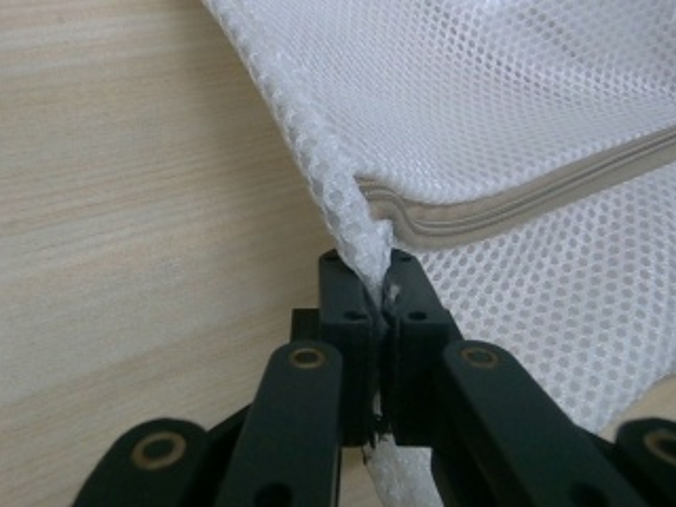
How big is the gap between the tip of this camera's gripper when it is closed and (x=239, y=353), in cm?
3.9

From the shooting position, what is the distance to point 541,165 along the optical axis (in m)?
0.155

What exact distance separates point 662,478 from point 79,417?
0.110m

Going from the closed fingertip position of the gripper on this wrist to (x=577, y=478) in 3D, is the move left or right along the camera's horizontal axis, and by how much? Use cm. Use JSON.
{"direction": "right", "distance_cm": 1.8}

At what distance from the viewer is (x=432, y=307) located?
3.18 inches

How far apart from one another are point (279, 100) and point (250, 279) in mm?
50

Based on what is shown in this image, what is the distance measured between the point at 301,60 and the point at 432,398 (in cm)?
11.7

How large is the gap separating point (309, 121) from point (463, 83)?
0.325 ft

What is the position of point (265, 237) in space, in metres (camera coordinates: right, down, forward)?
(-0.021, -0.005, 0.134)

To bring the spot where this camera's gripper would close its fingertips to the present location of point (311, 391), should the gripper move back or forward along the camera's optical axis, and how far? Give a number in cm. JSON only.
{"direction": "back", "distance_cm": 5.1}

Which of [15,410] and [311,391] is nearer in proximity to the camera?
[311,391]

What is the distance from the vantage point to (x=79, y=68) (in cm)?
12.8

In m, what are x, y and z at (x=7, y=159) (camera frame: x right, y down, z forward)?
(-0.084, -0.024, 0.114)

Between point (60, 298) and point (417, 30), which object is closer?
point (60, 298)

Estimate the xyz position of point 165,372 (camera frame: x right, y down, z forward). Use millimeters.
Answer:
(-43, 30, 114)

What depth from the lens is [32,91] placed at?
0.121 metres

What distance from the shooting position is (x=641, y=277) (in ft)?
0.502

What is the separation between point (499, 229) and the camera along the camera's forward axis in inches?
5.67

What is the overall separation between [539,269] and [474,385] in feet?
0.304

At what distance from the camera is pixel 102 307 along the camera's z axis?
0.113m

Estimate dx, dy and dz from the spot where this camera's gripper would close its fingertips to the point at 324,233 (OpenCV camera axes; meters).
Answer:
(-0.011, -0.014, 0.028)

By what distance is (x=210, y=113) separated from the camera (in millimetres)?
139

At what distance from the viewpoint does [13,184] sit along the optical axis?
11.3 cm

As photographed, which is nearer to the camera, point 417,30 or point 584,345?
point 584,345

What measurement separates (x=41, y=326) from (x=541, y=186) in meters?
0.150

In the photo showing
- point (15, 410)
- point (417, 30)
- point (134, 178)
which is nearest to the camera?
point (15, 410)

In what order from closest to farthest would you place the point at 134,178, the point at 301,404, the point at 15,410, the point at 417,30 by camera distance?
1. the point at 301,404
2. the point at 15,410
3. the point at 134,178
4. the point at 417,30
